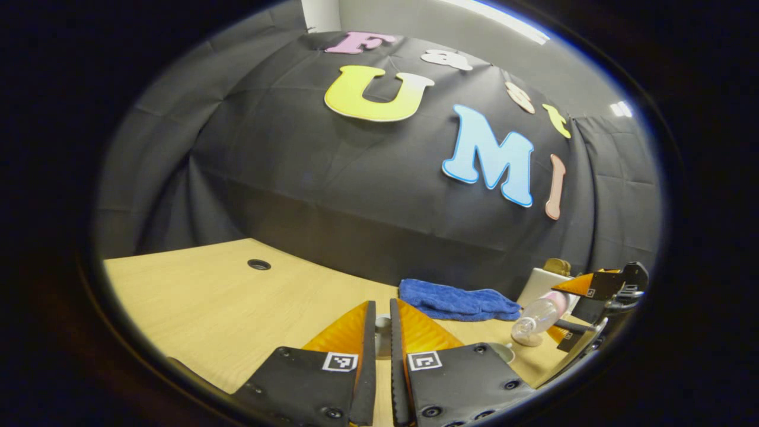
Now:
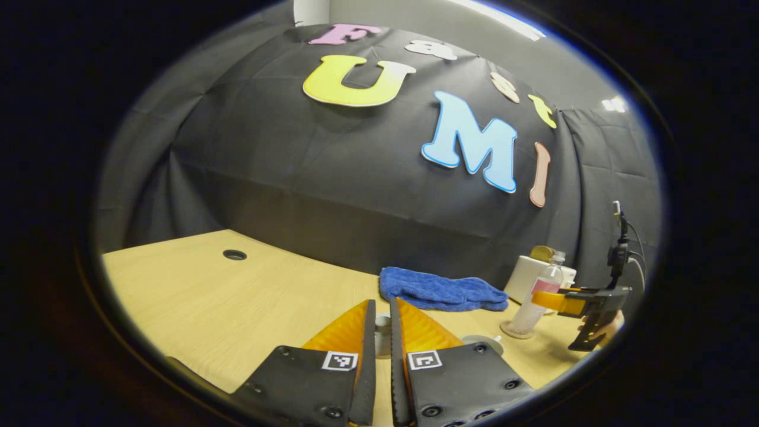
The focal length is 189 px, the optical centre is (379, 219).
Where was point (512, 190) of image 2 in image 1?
[528, 204]
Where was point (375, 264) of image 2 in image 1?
[395, 276]
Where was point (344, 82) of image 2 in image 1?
[365, 94]
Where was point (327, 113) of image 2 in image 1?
[349, 127]
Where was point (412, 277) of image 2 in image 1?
[430, 289]
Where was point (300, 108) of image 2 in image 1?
[323, 121]
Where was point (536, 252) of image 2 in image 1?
[550, 265]
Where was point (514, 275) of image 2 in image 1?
[527, 286]
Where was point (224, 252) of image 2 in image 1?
[248, 262]
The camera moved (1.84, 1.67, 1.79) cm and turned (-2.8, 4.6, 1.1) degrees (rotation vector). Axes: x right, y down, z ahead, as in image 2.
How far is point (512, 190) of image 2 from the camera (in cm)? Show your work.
Same point in image 1: (528, 204)
Lens distortion: too large to triangulate
Depth: about 53.8 cm
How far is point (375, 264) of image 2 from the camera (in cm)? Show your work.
Same point in image 1: (395, 276)
Lens distortion: too large to triangulate
Depth: about 51.1 cm
